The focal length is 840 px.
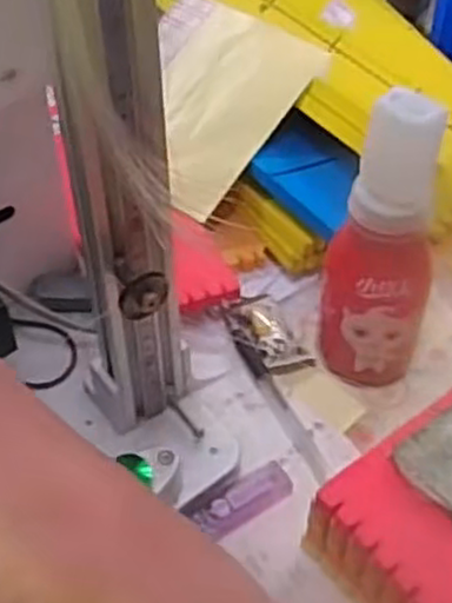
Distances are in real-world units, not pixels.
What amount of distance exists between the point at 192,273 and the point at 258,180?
0.281 ft

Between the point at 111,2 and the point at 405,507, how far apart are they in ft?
0.859

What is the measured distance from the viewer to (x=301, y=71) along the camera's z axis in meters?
0.579

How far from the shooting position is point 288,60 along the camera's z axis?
58.4 centimetres

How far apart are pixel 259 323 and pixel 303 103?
0.521ft

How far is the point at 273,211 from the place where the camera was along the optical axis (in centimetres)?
57.0

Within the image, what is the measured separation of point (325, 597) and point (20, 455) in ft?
0.771

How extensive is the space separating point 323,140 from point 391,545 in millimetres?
279

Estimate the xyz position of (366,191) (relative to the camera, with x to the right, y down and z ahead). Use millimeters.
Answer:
(71, -56, 432)

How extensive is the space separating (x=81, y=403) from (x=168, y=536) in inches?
8.54

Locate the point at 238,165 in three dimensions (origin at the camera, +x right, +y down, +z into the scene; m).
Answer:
(0.009, -0.092, 0.564)

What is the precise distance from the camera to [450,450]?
41.8cm

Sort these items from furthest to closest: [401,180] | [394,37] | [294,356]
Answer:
1. [394,37]
2. [294,356]
3. [401,180]

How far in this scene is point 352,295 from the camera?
1.555ft

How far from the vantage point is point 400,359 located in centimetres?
51.1

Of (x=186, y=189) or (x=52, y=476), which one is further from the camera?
(x=186, y=189)

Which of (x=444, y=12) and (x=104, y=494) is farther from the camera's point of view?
(x=444, y=12)

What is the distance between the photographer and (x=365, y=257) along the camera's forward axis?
1.532 feet

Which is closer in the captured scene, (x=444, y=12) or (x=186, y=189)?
(x=186, y=189)

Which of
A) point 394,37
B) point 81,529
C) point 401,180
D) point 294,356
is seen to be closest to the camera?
point 81,529

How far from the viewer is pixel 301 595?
1.489 ft

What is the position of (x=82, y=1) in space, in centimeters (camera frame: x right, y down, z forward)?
(-4.8, -10.1, 27.1)

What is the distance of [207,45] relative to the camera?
60.5 centimetres
